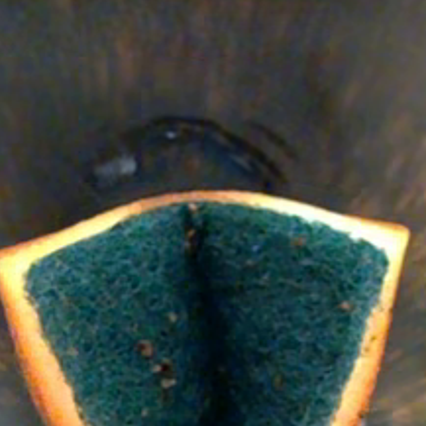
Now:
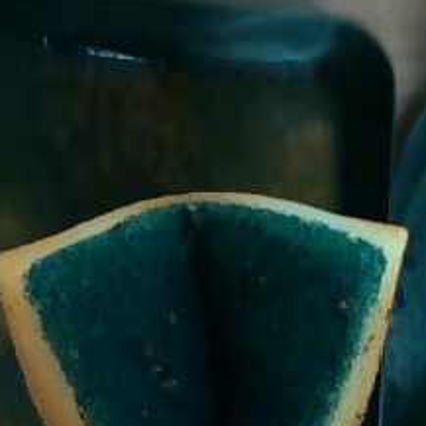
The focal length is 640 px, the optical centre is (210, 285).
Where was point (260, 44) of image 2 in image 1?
out of view
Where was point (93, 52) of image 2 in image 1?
out of view
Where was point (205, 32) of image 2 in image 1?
out of view
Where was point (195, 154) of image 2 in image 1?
[301, 47]
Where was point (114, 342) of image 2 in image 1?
moved
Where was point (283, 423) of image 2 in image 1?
on the gripper
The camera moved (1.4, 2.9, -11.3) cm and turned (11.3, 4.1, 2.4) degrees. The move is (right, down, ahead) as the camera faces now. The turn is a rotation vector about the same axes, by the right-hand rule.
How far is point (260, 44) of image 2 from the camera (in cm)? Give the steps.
Match in image 1: out of view, so can't triangulate
Depth ≈ 25.0 cm
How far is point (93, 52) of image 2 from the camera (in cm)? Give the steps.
Match in image 1: out of view, so can't triangulate
Depth ≈ 25.8 cm
